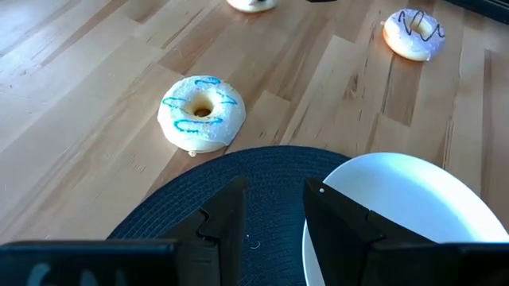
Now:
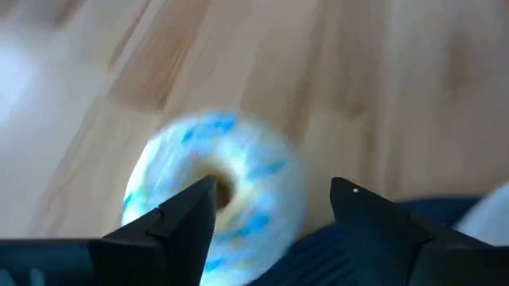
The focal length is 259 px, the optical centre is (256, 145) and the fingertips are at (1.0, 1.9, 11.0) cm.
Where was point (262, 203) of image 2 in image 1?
[223, 114]
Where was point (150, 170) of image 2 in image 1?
[176, 92]
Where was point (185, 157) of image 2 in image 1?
[193, 90]
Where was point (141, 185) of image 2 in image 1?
[171, 96]
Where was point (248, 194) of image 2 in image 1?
[218, 110]
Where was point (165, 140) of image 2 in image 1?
[186, 81]
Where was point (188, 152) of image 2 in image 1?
[195, 88]
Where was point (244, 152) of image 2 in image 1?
[221, 93]
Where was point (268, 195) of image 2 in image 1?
[226, 111]
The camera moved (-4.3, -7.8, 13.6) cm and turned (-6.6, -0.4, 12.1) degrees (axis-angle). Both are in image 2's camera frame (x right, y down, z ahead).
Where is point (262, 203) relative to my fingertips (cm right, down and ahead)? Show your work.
Same point in image 1: (223, 114)
Lens distortion: small
Without the rotation = (223, 114) rotated by (6.6, 0.4, -12.1) degrees = (215, 91)
Disparity in y = 91 - 203 = -112 px
Pixels from centre = 91 - 145 = -54 px
Depth = (focal length * move down - pixels from centre * move ahead) / disparity = (259 * (-7.8) - (-54) * 13.6) / (-112) = (-2020.2 - (-734.4)) / (-112) = -1285.8 / (-112) = 11.5 cm
Right of the camera = (x - centre x) * depth / focal length = (262 - 256) * 11.5 / 259 = 0.3 cm
Down from the camera = (y - centre y) * depth / focal length = (203 - 145) * 11.5 / 259 = 2.6 cm
Offset = (right, down, depth) - fingertips = (0.3, 2.6, 11.5) - (1.0, 1.9, 11.0) = (-0.7, 0.7, 0.5) cm
Would closing now pinch that exact spot? yes
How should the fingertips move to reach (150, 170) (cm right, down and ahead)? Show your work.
Same point in image 1: (176, 92)
Lens distortion: small
Without the rotation = (176, 92) rotated by (6.6, 0.4, -12.1) degrees = (163, 79)
Disparity in y = 79 - 170 = -91 px
Pixels from centre = 79 - 145 = -66 px
Depth = (focal length * move down - pixels from centre * move ahead) / disparity = (259 * (-7.8) - (-66) * 13.6) / (-91) = (-2020.2 - (-897.6)) / (-91) = -1122.6 / (-91) = 12.3 cm
Right of the camera = (x - centre x) * depth / focal length = (150 - 256) * 12.3 / 259 = -5.0 cm
Down from the camera = (y - centre y) * depth / focal length = (170 - 145) * 12.3 / 259 = 1.2 cm
Offset = (right, down, depth) - fingertips = (-5.0, 1.2, 12.3) - (1.0, 1.9, 11.0) = (-6.0, -0.7, 1.3) cm
Would closing now pinch that exact spot? no
